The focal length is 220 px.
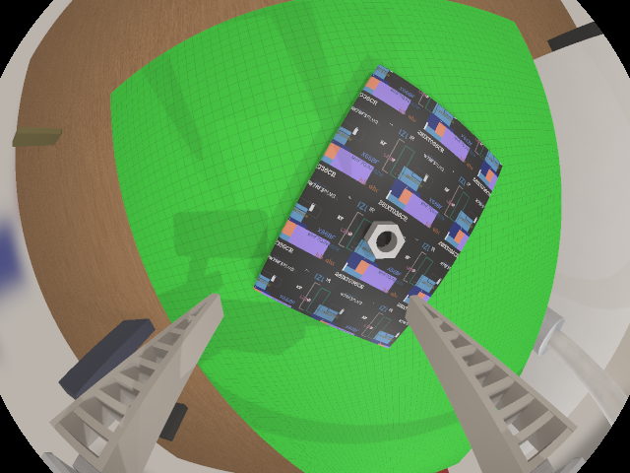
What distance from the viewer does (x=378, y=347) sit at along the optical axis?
0.706 ft

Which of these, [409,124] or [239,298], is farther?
[239,298]

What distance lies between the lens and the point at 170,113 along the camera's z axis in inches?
6.13

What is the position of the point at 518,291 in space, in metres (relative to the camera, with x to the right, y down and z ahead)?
(0.276, 0.074, 0.200)

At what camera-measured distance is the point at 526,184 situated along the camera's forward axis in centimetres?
16.6

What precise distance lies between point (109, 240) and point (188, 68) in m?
1.68

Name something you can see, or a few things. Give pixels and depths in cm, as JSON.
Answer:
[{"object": "book", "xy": [381, 181], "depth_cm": 15.7}, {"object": "nut", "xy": [392, 244], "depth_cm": 16.2}]

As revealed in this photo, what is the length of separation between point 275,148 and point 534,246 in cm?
33.1

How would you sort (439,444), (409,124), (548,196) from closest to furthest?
(409,124)
(548,196)
(439,444)

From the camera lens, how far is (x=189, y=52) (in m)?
0.14

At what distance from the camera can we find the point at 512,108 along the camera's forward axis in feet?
0.48

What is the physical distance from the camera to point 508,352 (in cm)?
23.1

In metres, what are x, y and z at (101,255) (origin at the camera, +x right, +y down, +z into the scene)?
(-1.666, 0.150, 1.134)

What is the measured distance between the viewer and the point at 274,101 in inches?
6.15

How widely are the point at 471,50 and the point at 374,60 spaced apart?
12.5 centimetres

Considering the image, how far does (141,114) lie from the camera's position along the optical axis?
0.504 feet

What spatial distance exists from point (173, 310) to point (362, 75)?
30.9cm

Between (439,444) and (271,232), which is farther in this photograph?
(439,444)
